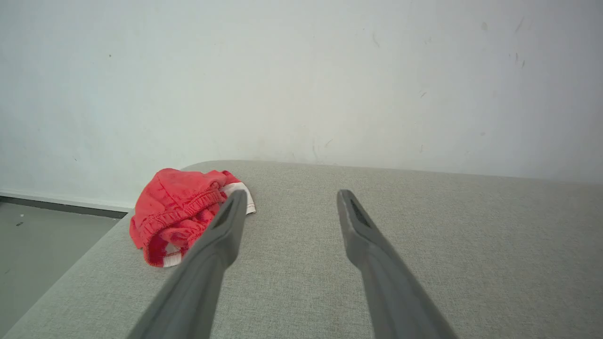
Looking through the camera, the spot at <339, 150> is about sixty-one centimetres away.
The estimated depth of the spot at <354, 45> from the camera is forty-eight centimetres.
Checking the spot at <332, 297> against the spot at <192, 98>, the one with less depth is the spot at <332, 297>.
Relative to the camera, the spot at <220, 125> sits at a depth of sixty-three centimetres.
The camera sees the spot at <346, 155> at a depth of sixty-two centimetres.
